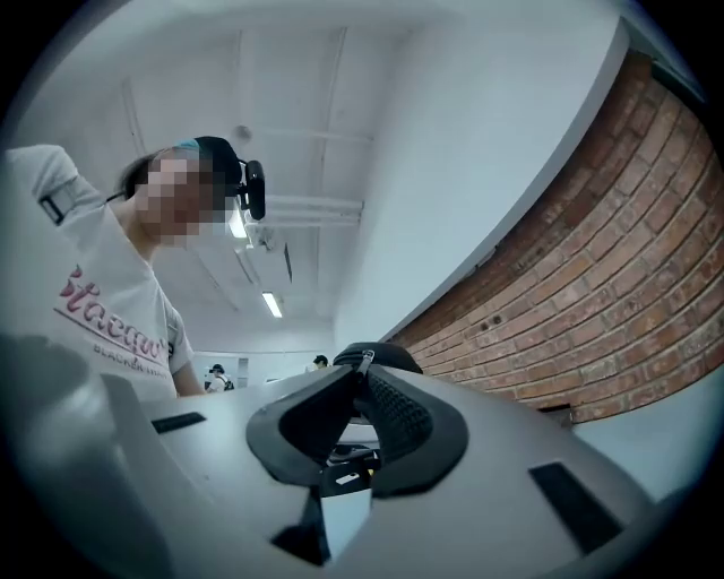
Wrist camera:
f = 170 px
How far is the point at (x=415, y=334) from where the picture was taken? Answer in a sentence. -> The depth is 121 centimetres.
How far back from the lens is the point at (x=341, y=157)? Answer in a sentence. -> It's about 170 centimetres away.
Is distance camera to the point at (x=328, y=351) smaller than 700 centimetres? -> yes
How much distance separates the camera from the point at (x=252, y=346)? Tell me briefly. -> About 417 centimetres.
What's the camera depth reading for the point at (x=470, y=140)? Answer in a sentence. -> The depth is 48 centimetres.
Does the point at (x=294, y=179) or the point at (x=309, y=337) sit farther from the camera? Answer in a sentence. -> The point at (x=309, y=337) sits farther back.
